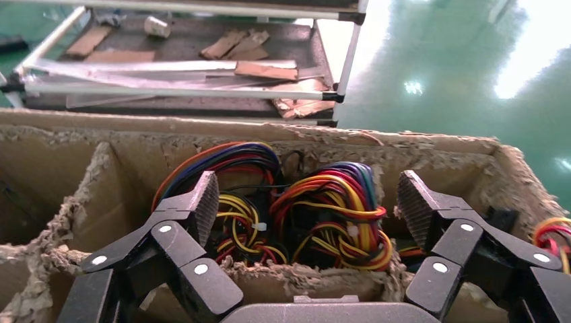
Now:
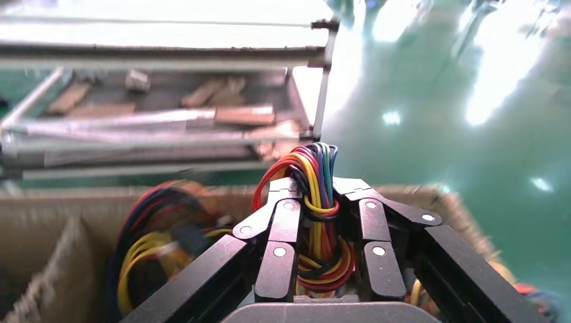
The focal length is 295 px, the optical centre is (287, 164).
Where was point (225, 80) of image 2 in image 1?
[247, 32]
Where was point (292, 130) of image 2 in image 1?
[315, 88]
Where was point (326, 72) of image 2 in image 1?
[357, 26]
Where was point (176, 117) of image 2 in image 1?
[196, 67]
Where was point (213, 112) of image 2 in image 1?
[233, 64]
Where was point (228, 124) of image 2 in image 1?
[249, 77]
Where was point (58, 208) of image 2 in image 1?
[86, 130]
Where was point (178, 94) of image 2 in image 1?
[198, 44]
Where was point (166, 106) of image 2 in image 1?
[186, 55]
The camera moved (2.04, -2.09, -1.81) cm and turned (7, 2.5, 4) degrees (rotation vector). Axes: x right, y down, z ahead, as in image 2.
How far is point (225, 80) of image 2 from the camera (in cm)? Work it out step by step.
Same point in image 1: (247, 32)
Lens distortion: small
With the camera's turn undone = (247, 32) rotated by (-7, -2.5, -4) degrees = (228, 76)
Disparity in y = 76 - 80 = -4 px, too small to triangulate
Depth ≈ 147.2 cm
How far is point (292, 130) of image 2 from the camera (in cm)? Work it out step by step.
Same point in image 1: (315, 88)
Lens distortion: small
With the camera's turn undone = (315, 88) rotated by (-7, -2.5, -4) degrees = (298, 124)
Disparity in x = 298 - 292 = 6 px, too small to triangulate
Depth ≈ 119.3 cm
